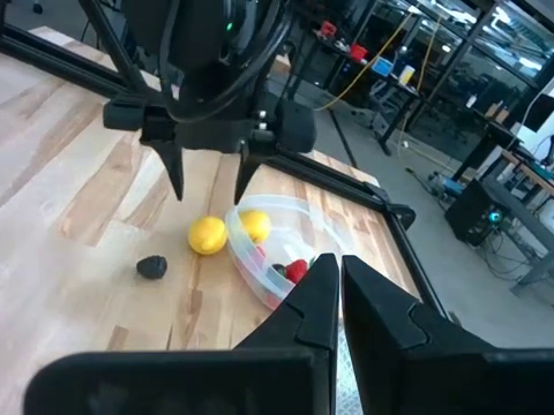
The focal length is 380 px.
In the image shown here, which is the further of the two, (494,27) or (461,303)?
(494,27)

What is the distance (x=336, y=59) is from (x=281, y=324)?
4.77 meters

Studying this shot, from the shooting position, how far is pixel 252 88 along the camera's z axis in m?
0.29

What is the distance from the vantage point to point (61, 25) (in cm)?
267.5

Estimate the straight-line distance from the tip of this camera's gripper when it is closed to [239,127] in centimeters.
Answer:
24.8

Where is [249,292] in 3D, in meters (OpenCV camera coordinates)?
(-0.028, 0.093, 0.416)

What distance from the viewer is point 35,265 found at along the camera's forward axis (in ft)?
1.09

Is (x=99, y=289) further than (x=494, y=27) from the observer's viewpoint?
No

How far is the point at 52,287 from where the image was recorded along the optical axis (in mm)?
324

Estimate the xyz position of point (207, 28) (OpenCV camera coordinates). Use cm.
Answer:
(-4.5, -11.6, 24.7)

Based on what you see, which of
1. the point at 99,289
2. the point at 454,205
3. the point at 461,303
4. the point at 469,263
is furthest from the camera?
the point at 454,205

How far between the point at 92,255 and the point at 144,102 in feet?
0.50

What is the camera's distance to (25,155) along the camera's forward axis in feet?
1.43

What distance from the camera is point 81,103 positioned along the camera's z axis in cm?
57.4

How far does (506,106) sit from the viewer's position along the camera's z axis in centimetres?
406.4

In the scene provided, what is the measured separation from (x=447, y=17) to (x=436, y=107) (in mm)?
1048

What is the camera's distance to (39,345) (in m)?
0.28

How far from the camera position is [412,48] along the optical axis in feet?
13.85

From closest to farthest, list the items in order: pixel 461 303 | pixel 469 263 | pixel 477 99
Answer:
pixel 461 303
pixel 469 263
pixel 477 99

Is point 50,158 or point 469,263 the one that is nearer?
point 50,158

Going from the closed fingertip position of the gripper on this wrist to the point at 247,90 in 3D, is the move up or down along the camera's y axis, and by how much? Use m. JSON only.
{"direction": "up", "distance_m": 0.108}

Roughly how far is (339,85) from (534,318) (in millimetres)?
3225

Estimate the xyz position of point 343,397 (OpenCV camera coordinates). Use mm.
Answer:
(56, 159, 311)

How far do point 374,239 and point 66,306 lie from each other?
0.48 m

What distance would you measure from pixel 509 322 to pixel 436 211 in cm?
141.7

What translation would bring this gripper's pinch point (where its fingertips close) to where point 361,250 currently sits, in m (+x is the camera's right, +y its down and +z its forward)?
(0.118, 0.052, 0.496)

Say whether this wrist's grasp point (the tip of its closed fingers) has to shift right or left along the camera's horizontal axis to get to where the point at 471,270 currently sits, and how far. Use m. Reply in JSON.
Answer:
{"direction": "right", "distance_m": 1.596}
